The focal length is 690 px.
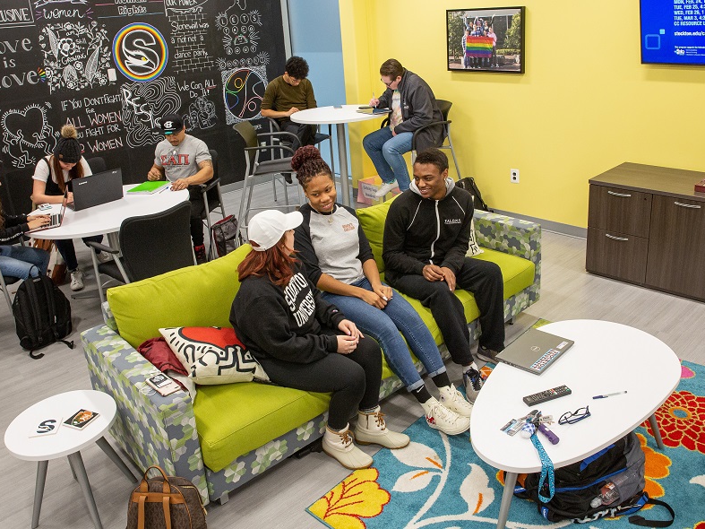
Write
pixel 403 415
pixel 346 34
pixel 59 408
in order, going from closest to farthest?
pixel 59 408 → pixel 403 415 → pixel 346 34

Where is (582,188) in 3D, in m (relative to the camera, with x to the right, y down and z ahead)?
(1.78, -0.59, 5.35)

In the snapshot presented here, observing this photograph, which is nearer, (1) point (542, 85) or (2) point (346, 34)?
(1) point (542, 85)

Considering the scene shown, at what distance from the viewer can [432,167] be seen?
352 cm

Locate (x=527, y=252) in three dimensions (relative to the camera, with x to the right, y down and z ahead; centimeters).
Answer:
(101, -7, 397)

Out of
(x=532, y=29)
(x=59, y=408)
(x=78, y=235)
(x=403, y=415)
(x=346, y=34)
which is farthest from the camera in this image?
(x=346, y=34)

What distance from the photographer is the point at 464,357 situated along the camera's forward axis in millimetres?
3408

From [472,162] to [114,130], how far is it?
3.38m

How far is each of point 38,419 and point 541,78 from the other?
14.1ft

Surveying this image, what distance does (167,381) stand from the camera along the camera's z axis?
265 centimetres

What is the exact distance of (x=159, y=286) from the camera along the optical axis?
3.04 m

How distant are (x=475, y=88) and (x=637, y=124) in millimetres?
1453

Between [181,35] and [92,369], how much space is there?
4634mm

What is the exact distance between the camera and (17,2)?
5.76 m

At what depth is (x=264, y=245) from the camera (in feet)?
9.36

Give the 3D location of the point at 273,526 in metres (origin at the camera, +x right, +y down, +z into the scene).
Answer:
(-0.31, 1.04, 2.72)

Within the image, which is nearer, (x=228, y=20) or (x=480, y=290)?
(x=480, y=290)

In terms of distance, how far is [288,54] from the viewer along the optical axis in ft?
24.9

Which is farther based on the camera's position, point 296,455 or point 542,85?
point 542,85

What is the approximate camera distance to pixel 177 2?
6685 millimetres

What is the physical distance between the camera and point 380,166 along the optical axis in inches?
243

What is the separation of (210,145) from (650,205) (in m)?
4.53

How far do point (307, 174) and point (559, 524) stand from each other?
1883 mm
